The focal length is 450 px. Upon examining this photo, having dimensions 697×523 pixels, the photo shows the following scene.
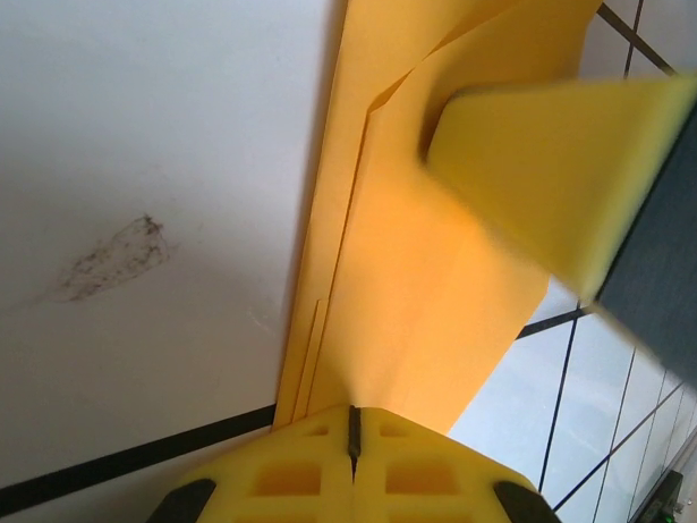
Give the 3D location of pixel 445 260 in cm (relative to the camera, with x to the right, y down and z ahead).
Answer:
(2.3, 0.0, 10.6)

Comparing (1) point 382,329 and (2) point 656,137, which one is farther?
(1) point 382,329

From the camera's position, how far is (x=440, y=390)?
0.118 m

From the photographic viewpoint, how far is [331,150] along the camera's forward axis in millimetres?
76

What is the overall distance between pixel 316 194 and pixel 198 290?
2.5 cm

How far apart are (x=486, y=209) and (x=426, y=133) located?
21mm

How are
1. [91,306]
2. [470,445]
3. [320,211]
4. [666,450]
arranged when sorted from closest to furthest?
[91,306] < [320,211] < [470,445] < [666,450]

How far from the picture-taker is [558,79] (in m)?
0.123

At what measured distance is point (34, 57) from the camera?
1.89 inches

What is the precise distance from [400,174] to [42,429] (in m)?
0.070

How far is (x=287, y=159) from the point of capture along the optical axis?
72 millimetres

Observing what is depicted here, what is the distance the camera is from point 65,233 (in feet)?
0.175

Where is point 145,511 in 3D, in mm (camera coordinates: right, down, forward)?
(-31, 38, 68)

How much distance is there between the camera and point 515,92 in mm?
77

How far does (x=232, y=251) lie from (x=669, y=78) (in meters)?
0.067

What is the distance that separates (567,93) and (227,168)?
0.054 meters

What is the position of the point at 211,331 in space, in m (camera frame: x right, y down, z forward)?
(-0.021, 0.011, 0.069)

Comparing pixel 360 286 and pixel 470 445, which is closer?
pixel 360 286

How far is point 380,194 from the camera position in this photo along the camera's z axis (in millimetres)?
86

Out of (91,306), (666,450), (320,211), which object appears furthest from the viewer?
(666,450)

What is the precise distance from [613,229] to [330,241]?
0.045m

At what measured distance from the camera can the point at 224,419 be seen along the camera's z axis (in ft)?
0.243

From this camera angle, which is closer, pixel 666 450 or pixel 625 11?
pixel 625 11
